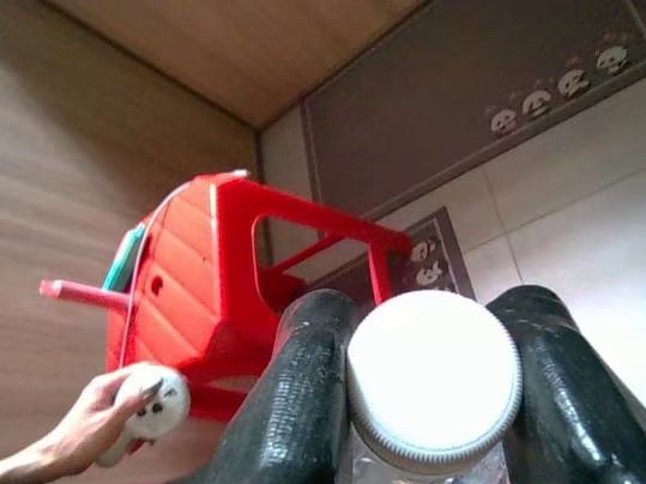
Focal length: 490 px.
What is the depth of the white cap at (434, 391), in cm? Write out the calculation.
Physical size ≈ 2.9 cm
Edges: (434, 291), (434, 473)
Size in pixels = 473 - 291 = 182 px
Depth = focal length × physical size / size in pixels = 490 × 2.9 / 182 = 7.8 cm
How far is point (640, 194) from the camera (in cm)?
81.5
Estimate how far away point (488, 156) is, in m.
0.991
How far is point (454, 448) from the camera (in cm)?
6.8
